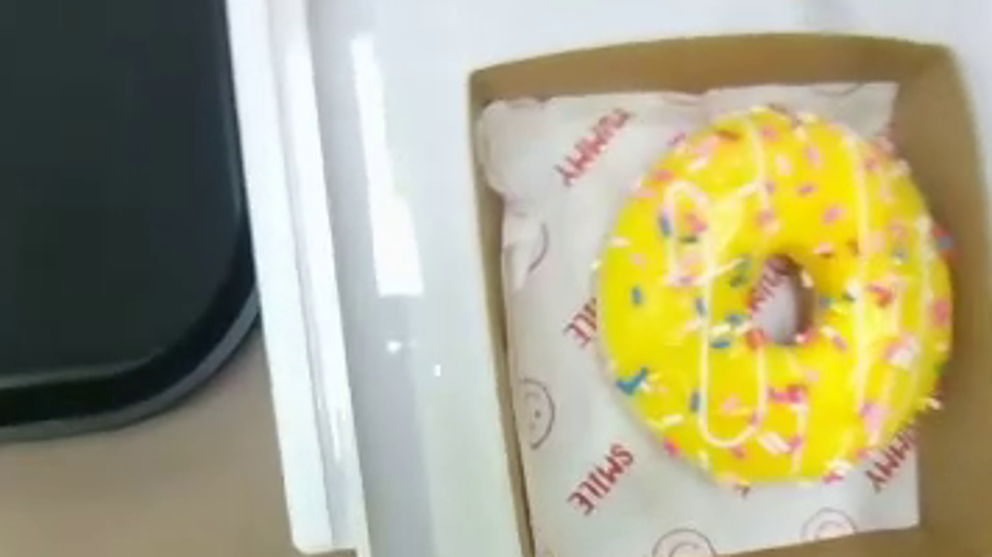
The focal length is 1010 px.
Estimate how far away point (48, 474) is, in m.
0.27
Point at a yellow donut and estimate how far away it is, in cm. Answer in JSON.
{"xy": [770, 185], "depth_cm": 22.7}
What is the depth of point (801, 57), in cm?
24.2
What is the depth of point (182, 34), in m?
0.26
